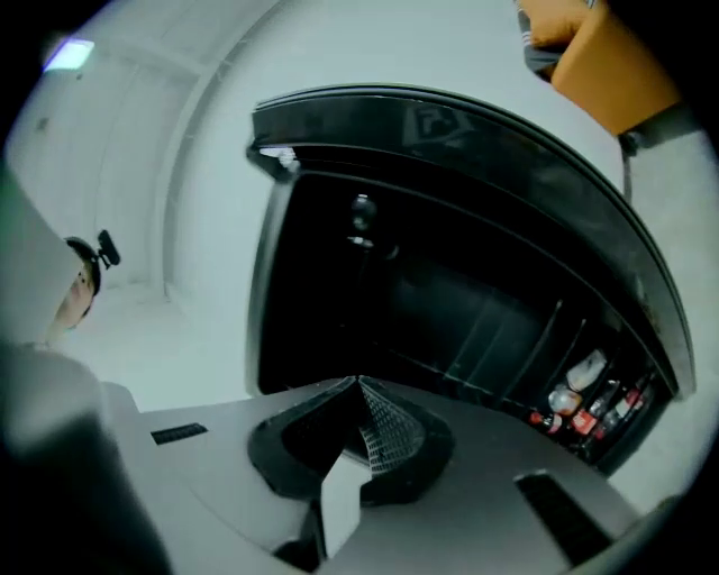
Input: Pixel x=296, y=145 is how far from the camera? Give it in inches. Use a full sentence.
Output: Seen from the camera, pixel x=296, y=145 lies at a depth of 4.4 in.
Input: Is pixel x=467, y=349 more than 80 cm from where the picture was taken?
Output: no
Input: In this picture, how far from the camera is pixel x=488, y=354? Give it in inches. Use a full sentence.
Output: From where the picture was taken, pixel x=488, y=354 is about 14.9 in away.
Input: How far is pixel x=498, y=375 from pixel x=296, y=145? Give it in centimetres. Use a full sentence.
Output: From pixel x=498, y=375 to pixel x=296, y=145 it is 64.6 cm.
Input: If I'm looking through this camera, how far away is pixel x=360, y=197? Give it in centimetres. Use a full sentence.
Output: Measured from the camera, pixel x=360, y=197 is 16.0 cm away.
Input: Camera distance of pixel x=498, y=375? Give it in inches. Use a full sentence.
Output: Pixel x=498, y=375 has a depth from the camera of 14.9 in.
